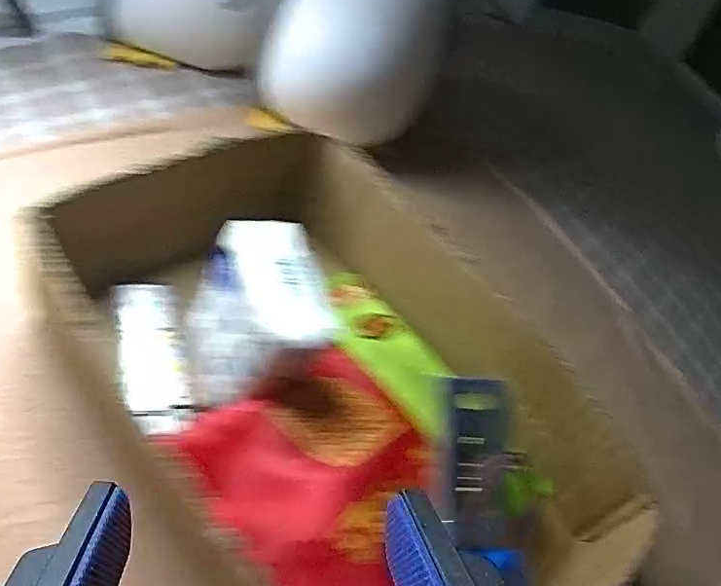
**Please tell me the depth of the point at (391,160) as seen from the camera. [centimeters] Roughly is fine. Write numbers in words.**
Forty-eight centimetres.

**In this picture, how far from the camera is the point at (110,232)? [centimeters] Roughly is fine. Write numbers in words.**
Twenty-seven centimetres.

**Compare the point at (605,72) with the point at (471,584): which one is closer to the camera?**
The point at (471,584).

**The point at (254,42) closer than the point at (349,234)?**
No.

